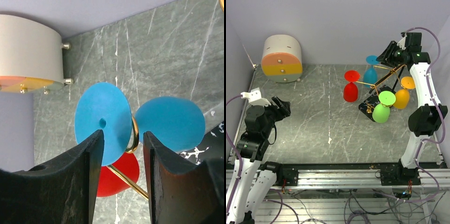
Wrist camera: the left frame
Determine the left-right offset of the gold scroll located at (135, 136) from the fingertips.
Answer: 0.7 cm right
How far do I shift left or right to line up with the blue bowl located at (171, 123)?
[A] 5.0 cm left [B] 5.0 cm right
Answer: B
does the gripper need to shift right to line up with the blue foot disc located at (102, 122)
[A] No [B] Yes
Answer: A
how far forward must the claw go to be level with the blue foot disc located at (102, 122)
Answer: 1.8 cm
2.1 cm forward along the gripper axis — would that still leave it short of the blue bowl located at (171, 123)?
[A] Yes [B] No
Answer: A
